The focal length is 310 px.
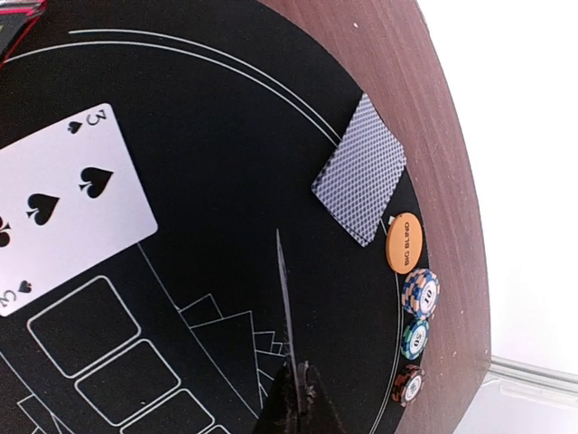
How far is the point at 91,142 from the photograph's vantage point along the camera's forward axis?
0.351 feet

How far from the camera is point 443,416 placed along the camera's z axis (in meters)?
0.346

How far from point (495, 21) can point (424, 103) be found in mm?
136

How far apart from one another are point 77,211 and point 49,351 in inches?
2.54

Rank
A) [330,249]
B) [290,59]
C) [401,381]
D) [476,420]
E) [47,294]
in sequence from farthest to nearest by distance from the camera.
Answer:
1. [476,420]
2. [401,381]
3. [330,249]
4. [290,59]
5. [47,294]

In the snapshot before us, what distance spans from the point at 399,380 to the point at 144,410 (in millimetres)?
217

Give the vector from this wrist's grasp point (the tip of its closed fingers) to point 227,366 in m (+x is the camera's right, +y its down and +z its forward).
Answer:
(-0.037, 0.027, 0.056)

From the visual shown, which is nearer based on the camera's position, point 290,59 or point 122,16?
point 122,16

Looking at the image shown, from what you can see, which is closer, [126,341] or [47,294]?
[47,294]

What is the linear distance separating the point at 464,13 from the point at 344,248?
0.292 meters

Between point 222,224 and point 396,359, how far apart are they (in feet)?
0.662

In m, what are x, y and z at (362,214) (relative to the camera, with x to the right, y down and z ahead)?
(0.046, 0.000, 0.202)

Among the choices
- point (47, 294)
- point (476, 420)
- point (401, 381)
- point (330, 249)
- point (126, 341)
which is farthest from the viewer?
point (476, 420)

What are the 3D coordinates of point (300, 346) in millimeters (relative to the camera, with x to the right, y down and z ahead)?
(4, 81, 177)

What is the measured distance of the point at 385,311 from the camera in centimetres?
22.6

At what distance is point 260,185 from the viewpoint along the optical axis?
158 millimetres

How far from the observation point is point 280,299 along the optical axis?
16.7cm

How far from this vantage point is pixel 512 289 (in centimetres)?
38.6

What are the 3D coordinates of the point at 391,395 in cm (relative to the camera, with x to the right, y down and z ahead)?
(9.2, 17.0, 24.4)

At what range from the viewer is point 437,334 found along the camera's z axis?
294 millimetres

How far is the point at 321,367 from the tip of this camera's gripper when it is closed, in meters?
0.109

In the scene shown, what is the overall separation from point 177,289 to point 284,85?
123mm

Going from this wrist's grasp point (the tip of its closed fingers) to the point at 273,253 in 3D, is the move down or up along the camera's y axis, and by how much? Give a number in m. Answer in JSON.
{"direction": "up", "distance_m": 0.033}

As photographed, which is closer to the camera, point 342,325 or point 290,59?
point 290,59

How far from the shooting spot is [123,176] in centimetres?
11.6

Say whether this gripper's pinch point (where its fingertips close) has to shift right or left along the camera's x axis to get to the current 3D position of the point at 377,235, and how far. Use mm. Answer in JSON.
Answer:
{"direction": "right", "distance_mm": 59}

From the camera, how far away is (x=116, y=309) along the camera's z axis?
0.115m
